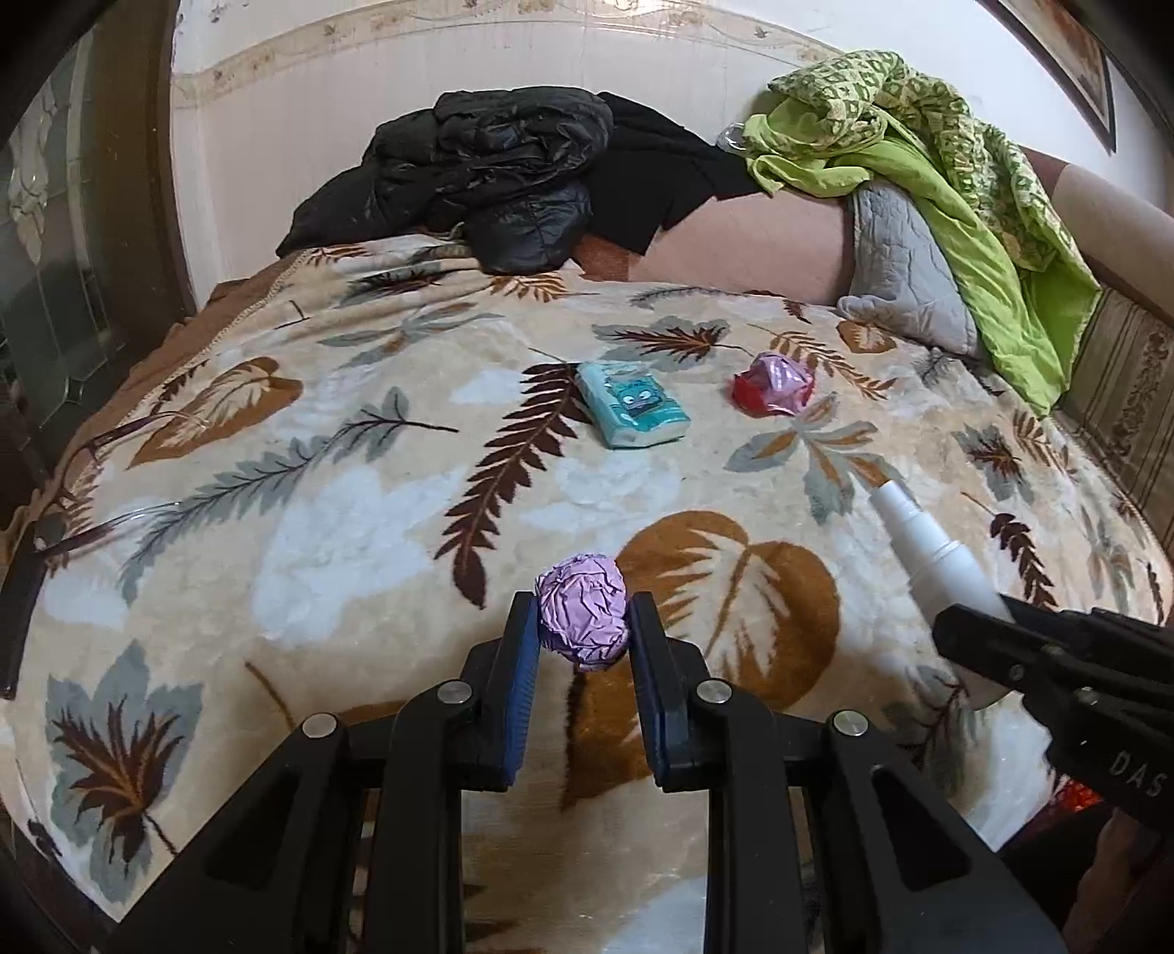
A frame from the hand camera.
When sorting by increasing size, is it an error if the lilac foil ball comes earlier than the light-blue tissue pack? no
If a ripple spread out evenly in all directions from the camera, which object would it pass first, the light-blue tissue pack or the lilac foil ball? the lilac foil ball
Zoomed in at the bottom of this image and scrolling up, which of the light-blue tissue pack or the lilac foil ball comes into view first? the lilac foil ball
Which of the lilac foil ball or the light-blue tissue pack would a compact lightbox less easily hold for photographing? the light-blue tissue pack
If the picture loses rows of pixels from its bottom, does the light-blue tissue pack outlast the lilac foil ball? yes
